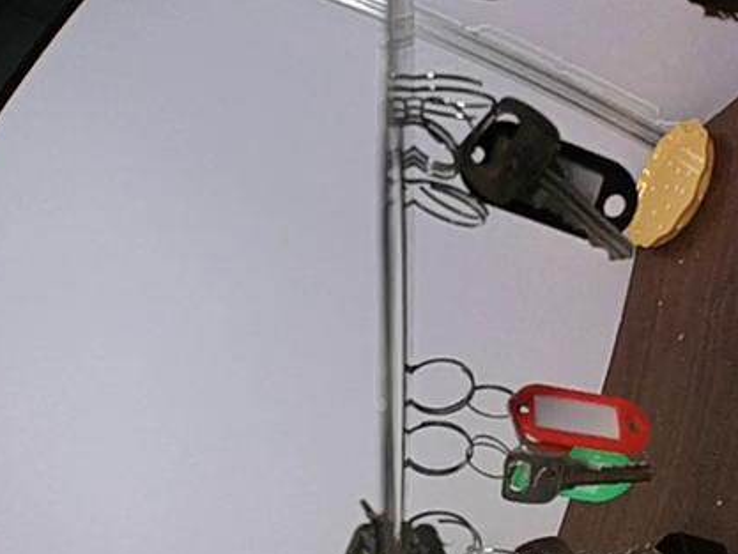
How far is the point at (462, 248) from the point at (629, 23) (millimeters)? ~386 millimeters.
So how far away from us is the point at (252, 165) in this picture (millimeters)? ~773 millimeters.
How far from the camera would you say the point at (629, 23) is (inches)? ~28 inches.
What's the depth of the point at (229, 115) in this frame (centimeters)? ~79 centimeters.
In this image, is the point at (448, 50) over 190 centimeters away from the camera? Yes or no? No.
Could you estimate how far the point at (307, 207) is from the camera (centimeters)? ~77 centimeters.
